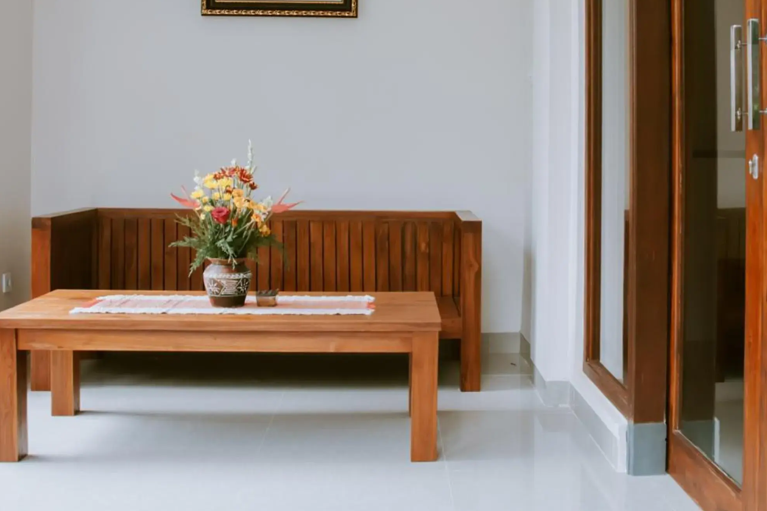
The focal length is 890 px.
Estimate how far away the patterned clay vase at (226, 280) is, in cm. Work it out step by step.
Edge pixels: (202, 278), (251, 278)
Actual span: about 18.2 cm
Apparent span = 251 - 202 = 49 px
Distance = focal length * actual span / apparent span = 890 * 18.2 / 49 = 330.6 cm
